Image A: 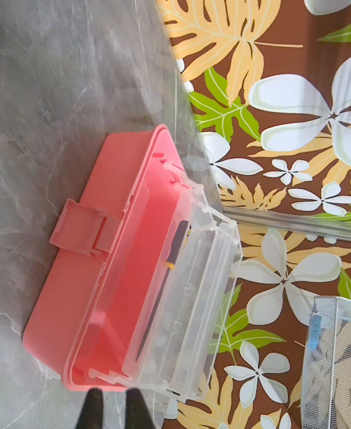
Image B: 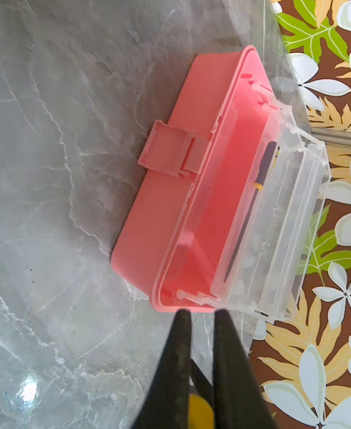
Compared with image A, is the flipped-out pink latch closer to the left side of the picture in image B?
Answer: no
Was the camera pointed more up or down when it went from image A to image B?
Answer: down
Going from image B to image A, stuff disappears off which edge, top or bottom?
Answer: bottom
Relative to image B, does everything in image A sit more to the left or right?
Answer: left
